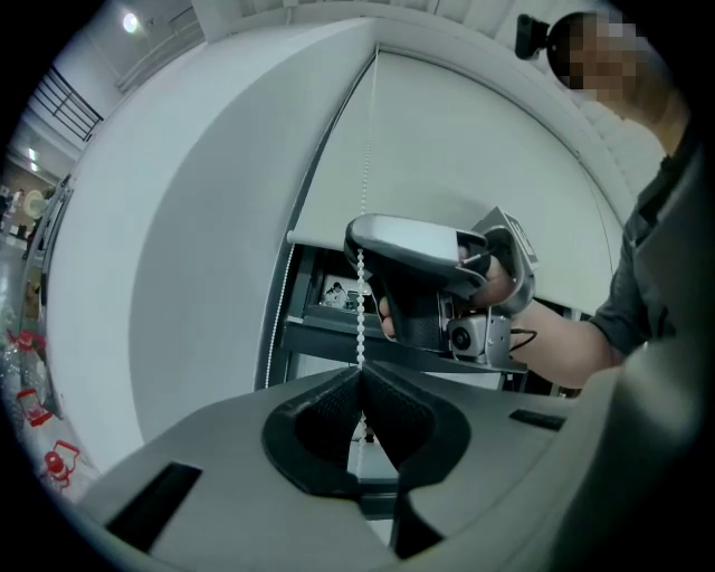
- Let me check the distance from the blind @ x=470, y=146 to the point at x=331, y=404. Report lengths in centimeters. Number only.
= 63.2
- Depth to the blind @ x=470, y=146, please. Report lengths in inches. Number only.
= 13.7
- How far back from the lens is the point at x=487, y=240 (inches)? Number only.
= 4.7
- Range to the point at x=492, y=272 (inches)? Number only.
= 4.7
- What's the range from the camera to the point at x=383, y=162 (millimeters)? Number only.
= 319
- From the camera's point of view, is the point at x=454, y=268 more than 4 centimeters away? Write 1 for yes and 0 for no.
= 1
